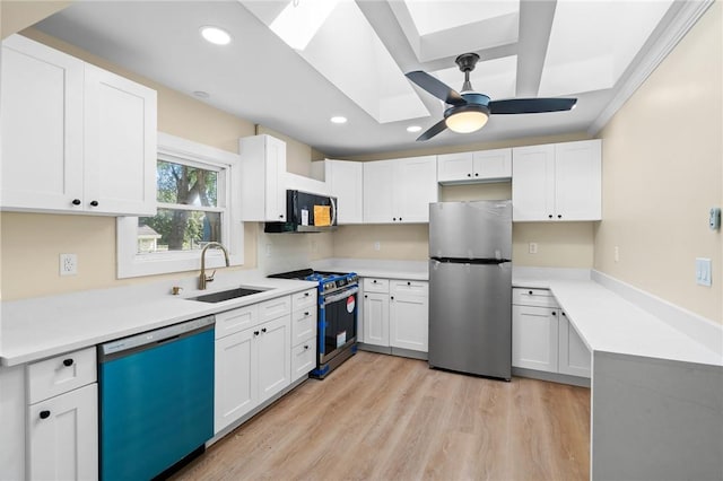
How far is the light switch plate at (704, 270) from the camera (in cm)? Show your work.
Endpoints: (703, 257), (704, 286)
Actual size ≈ 12.5 cm
Apparent size = √((704 - 703)² + (286 - 257)²) = 29 px
Focal length ≈ 340 px
Depth = focal length × actual size / apparent size = 340 × 12.5 / 29 = 146.6 cm
